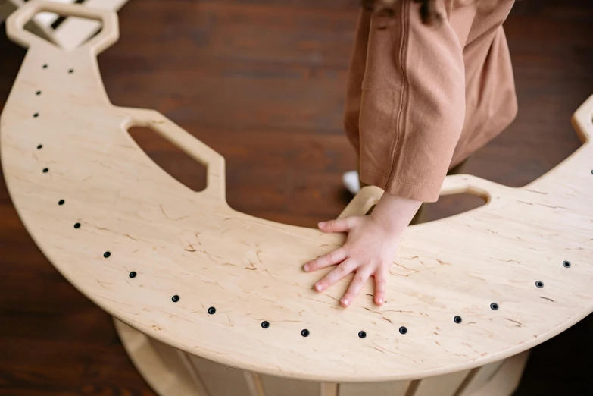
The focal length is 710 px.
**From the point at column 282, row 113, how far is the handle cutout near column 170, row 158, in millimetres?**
145

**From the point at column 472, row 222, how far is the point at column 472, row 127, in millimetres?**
88

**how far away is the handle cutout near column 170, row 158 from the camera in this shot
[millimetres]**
808

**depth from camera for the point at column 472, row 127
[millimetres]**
504

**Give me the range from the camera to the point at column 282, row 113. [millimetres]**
852

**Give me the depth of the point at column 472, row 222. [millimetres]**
447

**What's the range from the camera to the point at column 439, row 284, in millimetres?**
423

